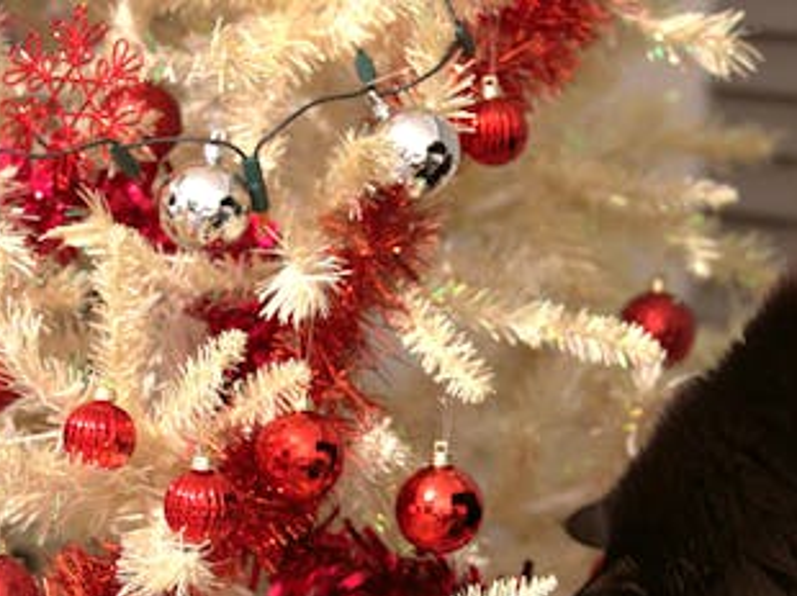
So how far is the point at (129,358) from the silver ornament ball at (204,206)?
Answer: 11.7 cm
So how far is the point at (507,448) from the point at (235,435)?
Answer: 45.1 cm
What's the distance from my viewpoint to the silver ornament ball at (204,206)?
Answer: 151.5 cm
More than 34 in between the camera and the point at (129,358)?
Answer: yes
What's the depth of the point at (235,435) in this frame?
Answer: 155.1 cm
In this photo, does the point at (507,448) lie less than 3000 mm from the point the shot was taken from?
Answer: yes
